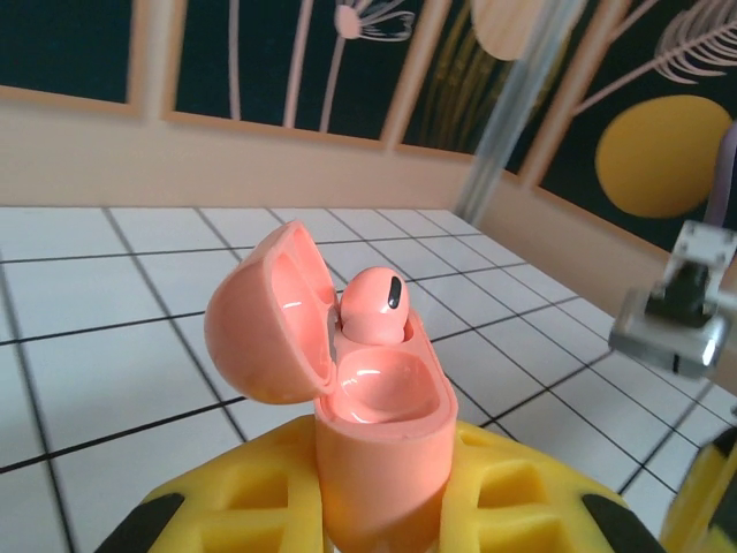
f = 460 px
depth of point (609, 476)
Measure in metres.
Point (609, 476) sits about 0.370 m away.

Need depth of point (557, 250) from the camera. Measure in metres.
Its depth is about 0.796 m.

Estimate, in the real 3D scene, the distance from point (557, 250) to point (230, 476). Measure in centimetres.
81.5 cm or so.

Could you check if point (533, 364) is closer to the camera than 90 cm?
yes

